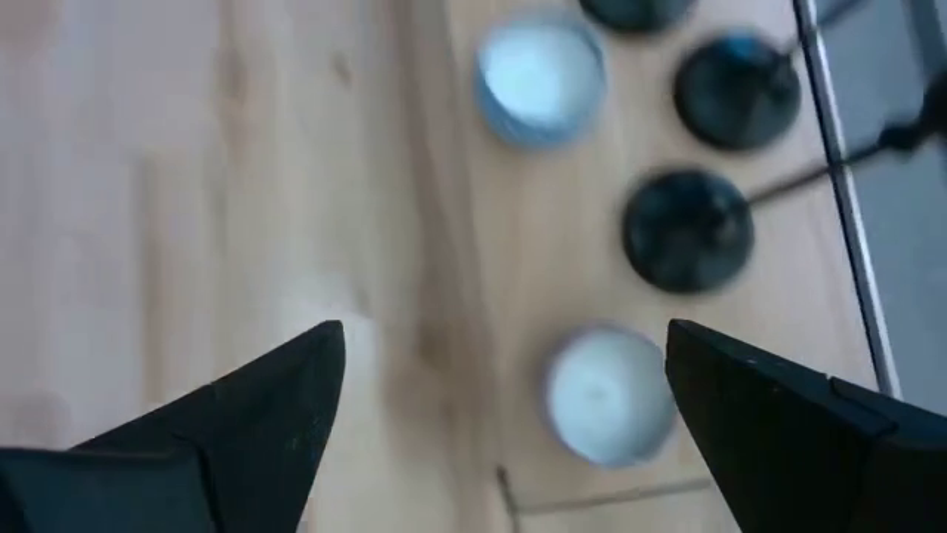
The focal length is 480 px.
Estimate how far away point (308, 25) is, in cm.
29.8
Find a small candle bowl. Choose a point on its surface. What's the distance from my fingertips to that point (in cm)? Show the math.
Where the fingertips would meet: pixel (518, 348), depth ≈ 10.9 cm
Small candle bowl: pixel (600, 391), depth ≈ 22.6 cm
Ahead = object depth - fingertip depth = 22.6 - 10.9 = 11.7 cm
Right of the fingertips ≈ 5.0 cm
Down from the fingertips ≈ 4.0 cm
Straight-line distance = √(ahead² + right² + down²) = √(11.7² + 5.0² + 4.0²) = 13.3 cm
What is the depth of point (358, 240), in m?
0.285
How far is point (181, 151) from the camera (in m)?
0.284
